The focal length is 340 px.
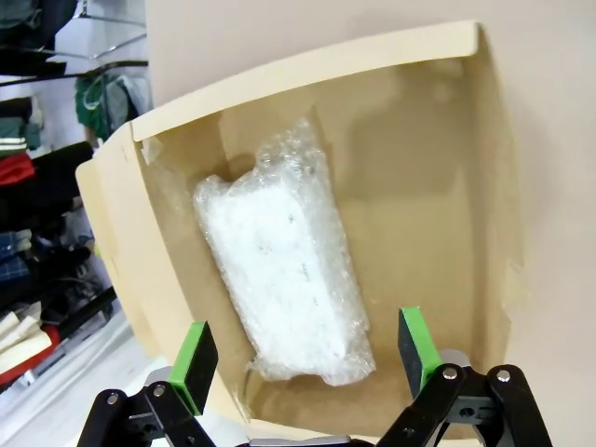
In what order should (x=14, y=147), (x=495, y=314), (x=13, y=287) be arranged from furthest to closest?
(x=13, y=287), (x=14, y=147), (x=495, y=314)

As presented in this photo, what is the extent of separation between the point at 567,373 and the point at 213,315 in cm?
30.6

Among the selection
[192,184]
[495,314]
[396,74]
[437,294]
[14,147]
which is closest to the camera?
[495,314]

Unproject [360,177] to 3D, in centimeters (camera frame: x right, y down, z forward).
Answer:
(4.0, -3.4, 22.3)

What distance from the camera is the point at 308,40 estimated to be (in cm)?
20.0

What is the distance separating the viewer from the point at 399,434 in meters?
0.074

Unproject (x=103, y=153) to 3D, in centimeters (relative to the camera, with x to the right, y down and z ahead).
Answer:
(-15.6, -6.0, 23.1)

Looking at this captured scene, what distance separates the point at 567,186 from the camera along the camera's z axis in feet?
0.566

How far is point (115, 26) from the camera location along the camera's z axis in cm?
124.9

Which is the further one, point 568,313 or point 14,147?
point 14,147

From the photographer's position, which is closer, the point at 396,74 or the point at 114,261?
the point at 396,74

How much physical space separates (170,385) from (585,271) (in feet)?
0.871

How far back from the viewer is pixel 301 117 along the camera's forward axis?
22.2cm

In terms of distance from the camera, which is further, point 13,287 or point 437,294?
point 13,287

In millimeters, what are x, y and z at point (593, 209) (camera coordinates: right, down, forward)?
(199, -13, 168)

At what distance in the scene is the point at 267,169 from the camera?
7.47 inches

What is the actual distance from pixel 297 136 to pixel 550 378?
29.4 centimetres

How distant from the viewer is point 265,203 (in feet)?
0.635

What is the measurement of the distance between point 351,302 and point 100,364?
1.514 m

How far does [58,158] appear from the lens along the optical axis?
979 millimetres

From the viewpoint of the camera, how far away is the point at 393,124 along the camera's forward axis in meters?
0.202

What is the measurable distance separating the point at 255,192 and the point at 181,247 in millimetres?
61

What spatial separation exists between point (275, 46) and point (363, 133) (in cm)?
8.7
